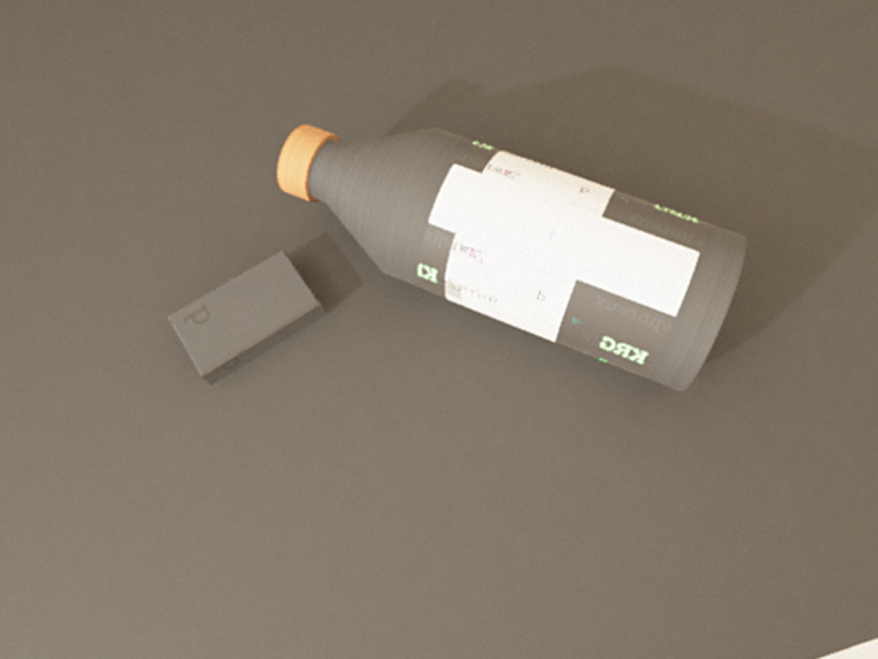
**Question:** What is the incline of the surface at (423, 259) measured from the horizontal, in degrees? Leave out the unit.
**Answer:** 66

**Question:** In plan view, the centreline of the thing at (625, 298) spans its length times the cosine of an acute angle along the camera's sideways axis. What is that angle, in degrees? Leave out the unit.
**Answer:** 25

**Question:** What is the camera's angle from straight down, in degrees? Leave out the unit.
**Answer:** 23

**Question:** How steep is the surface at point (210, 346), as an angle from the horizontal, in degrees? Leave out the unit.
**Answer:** 0

